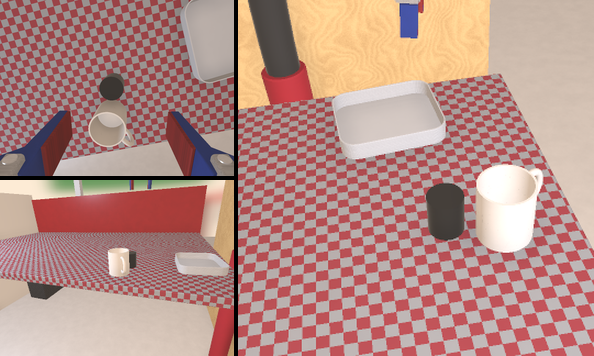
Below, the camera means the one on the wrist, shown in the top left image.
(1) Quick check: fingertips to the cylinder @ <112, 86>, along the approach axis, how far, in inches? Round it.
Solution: 9
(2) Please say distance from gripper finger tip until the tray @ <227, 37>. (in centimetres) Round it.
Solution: 37
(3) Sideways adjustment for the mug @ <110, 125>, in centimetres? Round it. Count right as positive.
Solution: -3
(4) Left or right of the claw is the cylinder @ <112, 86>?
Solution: left
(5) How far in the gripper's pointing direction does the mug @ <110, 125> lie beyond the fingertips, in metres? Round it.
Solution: 0.27
